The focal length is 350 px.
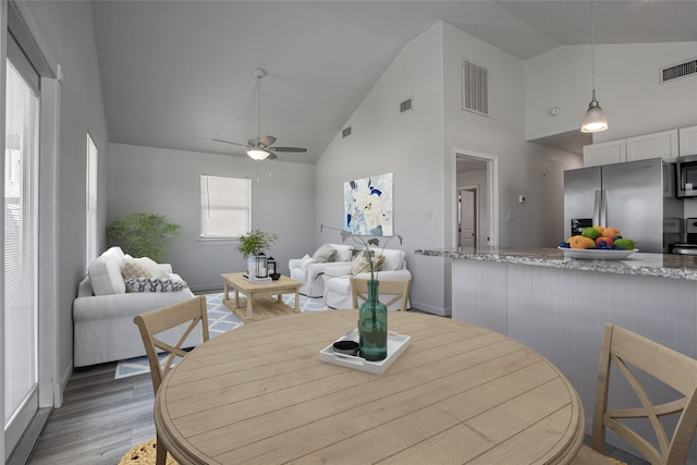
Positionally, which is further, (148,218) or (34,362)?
(148,218)

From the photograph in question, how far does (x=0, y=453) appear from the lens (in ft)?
4.43

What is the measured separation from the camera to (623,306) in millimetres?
1669

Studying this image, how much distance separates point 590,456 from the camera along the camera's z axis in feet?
3.46

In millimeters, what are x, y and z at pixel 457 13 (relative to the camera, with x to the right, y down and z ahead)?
(1287, -2575, 4086)

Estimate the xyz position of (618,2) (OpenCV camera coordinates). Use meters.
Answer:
(2.62, -2.23, 3.37)

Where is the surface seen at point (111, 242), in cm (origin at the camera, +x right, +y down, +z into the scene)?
(-384, 16, 563)

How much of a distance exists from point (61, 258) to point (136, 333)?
89cm

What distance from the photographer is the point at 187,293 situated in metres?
3.11

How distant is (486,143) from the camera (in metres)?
4.71

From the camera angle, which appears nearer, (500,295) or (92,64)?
(500,295)

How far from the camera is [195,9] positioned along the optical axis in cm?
390

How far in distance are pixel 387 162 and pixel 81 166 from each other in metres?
3.72

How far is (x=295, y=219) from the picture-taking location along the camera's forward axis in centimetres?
734

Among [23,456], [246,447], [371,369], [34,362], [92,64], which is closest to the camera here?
[246,447]

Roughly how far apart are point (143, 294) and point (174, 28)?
318 centimetres

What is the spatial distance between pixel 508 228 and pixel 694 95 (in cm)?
239

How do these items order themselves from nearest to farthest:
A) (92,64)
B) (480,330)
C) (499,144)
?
(480,330) < (92,64) < (499,144)

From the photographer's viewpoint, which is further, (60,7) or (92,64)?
(92,64)

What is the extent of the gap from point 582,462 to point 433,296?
3.46 meters

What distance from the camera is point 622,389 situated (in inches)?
65.7

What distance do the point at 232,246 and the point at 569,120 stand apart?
5.83m

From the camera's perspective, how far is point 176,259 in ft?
20.1
